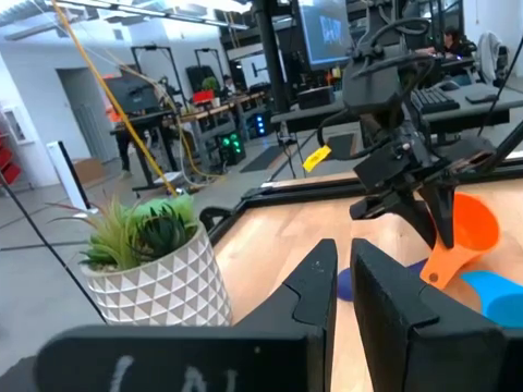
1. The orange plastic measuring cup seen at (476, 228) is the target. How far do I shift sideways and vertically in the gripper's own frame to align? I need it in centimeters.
Shift 20.4cm to the right and 13.3cm down.
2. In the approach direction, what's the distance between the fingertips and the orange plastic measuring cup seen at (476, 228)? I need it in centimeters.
Looks like 31.6cm.
